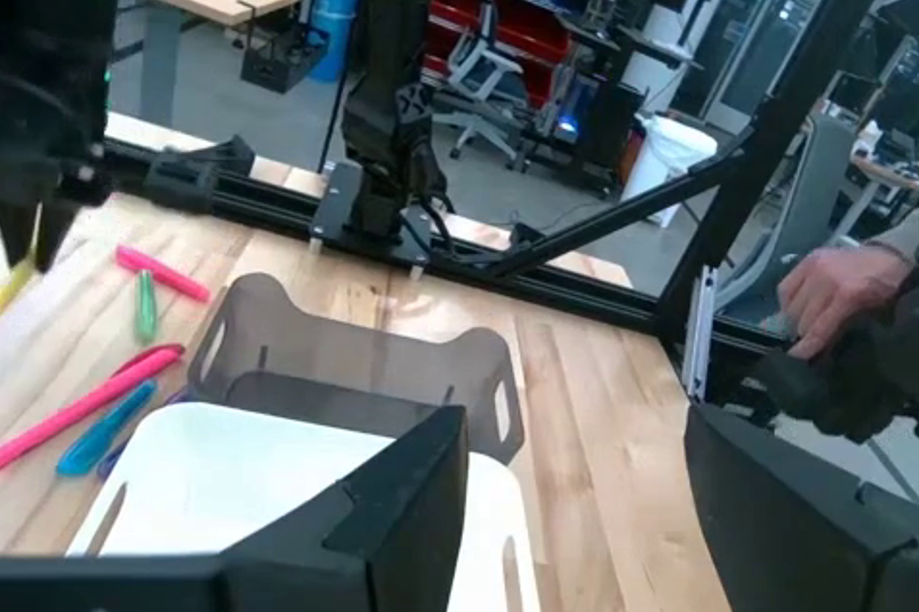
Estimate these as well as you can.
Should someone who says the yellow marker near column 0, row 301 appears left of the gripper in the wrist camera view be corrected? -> No
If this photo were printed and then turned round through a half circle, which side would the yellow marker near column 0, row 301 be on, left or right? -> Right
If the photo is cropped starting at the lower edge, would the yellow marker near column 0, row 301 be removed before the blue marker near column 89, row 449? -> No
